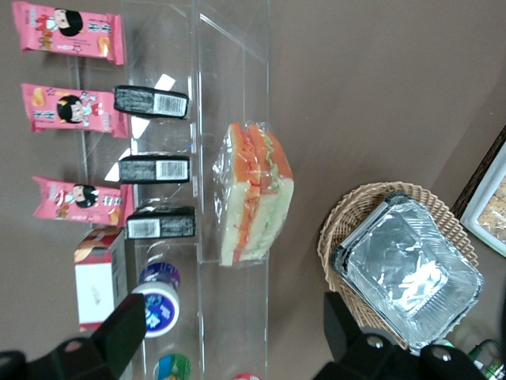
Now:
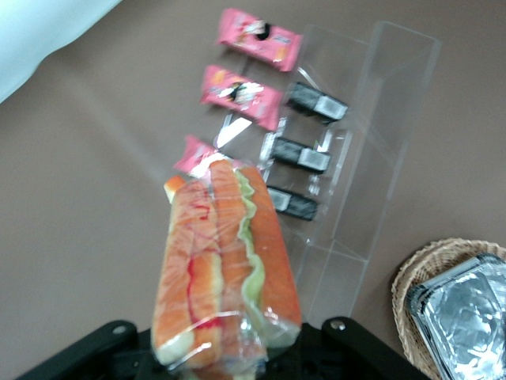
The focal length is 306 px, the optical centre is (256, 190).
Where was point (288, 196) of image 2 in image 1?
[158, 220]
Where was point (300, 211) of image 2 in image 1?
[177, 231]
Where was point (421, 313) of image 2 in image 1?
[346, 274]
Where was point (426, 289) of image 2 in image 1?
[345, 249]
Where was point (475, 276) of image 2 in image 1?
[391, 216]
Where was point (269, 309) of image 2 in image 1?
moved
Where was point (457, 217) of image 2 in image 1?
[363, 160]
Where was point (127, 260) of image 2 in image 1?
[36, 323]
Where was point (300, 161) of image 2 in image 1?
[158, 177]
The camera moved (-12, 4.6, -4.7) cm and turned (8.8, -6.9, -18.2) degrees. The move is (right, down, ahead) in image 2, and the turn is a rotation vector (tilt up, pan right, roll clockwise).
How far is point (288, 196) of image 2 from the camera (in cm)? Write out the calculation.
In image 1: (158, 220)
Lens distortion: small
With the camera's turn undone = (158, 220) rotated by (-8.8, 6.9, 18.2) degrees = (184, 240)
Disparity in x = 184 - 288 = -104 px
Pixels from centre = 184 - 256 = -72 px
Depth = (focal length * move right - pixels from centre * move ahead) / disparity = (306 * (-12) - (-72) * (-4.7)) / (-104) = (-3672 - 338.4) / (-104) = -4010.4 / (-104) = 38.6 cm
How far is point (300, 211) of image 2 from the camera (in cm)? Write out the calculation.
In image 1: (177, 231)
Lens distortion: small
With the camera's turn undone = (177, 231) rotated by (-8.8, 6.9, 18.2) degrees = (197, 256)
Disparity in x = 197 - 300 = -103 px
Pixels from centre = 197 - 256 = -59 px
Depth = (focal length * move right - pixels from centre * move ahead) / disparity = (306 * (-12) - (-59) * (-4.7)) / (-103) = (-3672 - 277.3) / (-103) = -3949.3 / (-103) = 38.3 cm
